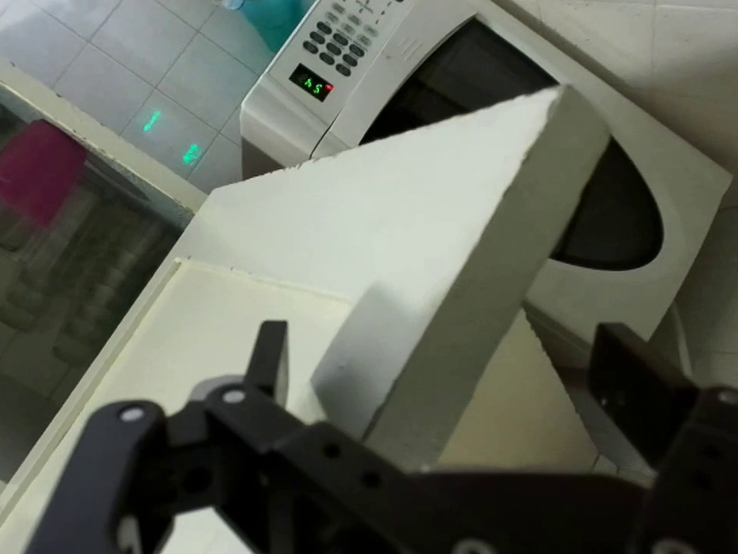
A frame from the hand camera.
Question: Which one is closer up, pixel column 615, row 518 or pixel column 737, row 59?
Answer: In this photo, of pixel column 615, row 518 and pixel column 737, row 59, the one closer to the camera is pixel column 615, row 518.

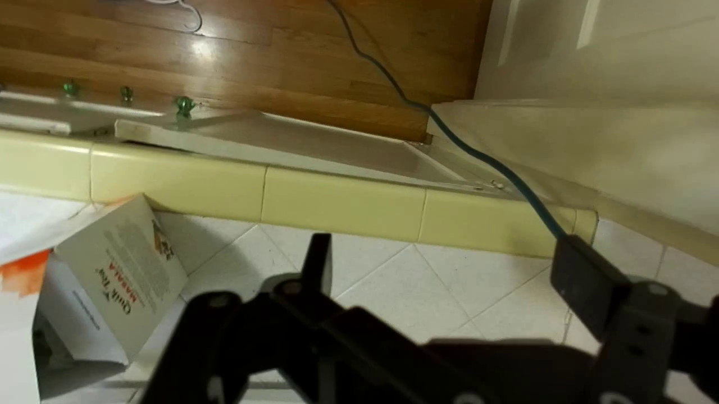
Question: Which one is closer up, pixel column 629, row 33 or pixel column 700, row 125?
Answer: In this photo, of pixel column 629, row 33 and pixel column 700, row 125, the one closer to the camera is pixel column 700, row 125.

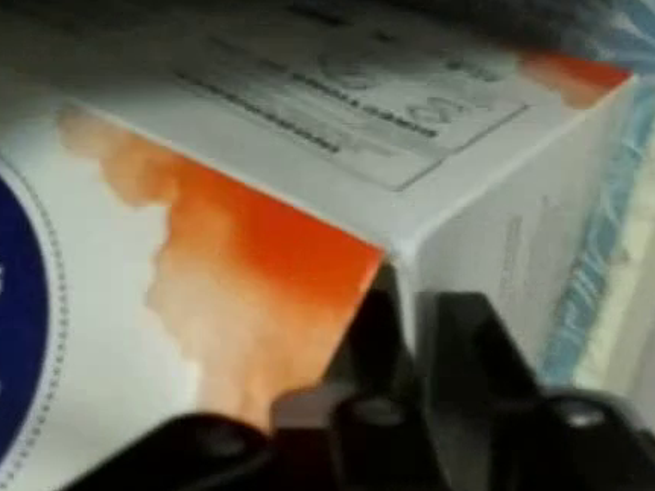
Question: Which one is closer up, pixel column 476, row 43 or pixel column 140, row 259?
Answer: In this photo, of pixel column 476, row 43 and pixel column 140, row 259, the one closer to the camera is pixel column 140, row 259.

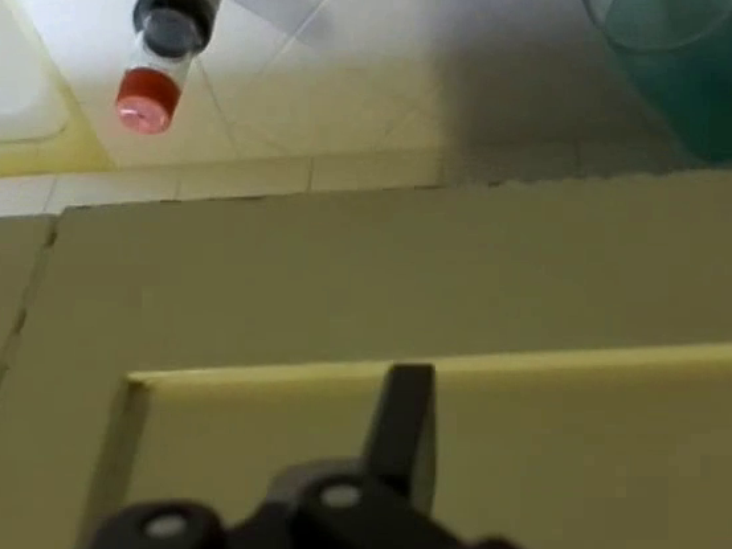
Question: Which one is closer up, pixel column 612, row 336 or pixel column 99, row 245?
Answer: In this photo, of pixel column 612, row 336 and pixel column 99, row 245, the one closer to the camera is pixel column 612, row 336.

